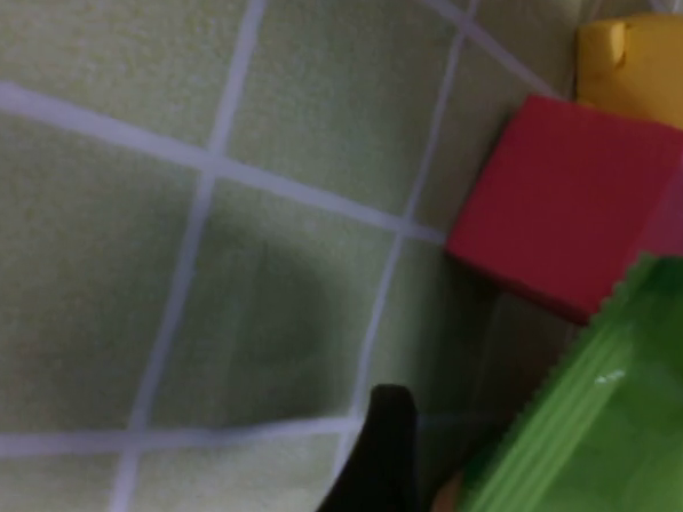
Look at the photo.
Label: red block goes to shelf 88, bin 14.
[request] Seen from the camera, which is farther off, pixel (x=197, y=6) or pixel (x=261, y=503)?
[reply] pixel (x=261, y=503)
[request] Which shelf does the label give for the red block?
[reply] The label gives shelf 88 for the red block.
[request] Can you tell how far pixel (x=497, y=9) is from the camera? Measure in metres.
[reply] approximately 0.149 m
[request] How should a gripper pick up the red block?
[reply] Grip it squarely on two opposite flat sides and lift it gently.
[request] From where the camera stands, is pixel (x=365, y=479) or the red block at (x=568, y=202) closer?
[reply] pixel (x=365, y=479)
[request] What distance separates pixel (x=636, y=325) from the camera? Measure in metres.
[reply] approximately 0.098 m
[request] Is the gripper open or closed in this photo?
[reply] It can't be told for sure, because only one dark finger is clearly in view.
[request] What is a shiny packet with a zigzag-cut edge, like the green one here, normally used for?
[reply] Holding and sealing a product
